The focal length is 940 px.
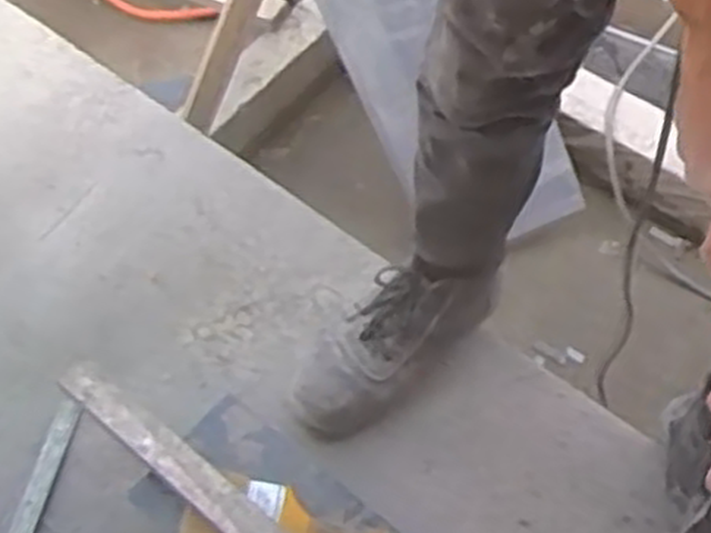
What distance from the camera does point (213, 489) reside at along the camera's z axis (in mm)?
890

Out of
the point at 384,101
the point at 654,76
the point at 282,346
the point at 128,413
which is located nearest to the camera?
the point at 128,413

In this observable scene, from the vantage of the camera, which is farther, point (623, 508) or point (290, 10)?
point (290, 10)

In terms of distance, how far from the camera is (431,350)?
1.03 metres

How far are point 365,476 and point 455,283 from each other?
0.755 feet

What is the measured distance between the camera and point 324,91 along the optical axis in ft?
7.33

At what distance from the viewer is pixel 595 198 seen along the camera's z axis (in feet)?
6.89

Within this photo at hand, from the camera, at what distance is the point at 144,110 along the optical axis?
51.08 inches

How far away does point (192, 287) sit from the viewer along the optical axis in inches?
45.57

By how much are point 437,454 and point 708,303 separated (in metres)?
1.15

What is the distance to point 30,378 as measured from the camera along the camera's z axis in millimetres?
1103

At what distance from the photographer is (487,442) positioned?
3.430ft

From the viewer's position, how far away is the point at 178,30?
248.7 centimetres

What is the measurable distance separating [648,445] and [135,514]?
0.56m

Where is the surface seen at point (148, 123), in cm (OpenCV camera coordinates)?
(-27.9, -19.3, 128.1)

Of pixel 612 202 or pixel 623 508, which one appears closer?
pixel 623 508

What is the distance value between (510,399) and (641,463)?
15.7cm

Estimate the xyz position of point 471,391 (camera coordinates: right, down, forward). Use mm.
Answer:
(133, 144, 1081)

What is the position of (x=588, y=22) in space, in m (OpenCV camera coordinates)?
(0.156, -0.164, 0.630)

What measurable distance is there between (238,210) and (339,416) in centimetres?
33.7

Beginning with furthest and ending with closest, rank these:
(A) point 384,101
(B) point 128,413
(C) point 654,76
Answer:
(C) point 654,76, (A) point 384,101, (B) point 128,413

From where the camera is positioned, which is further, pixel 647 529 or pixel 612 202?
pixel 612 202

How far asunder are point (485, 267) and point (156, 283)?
0.42m
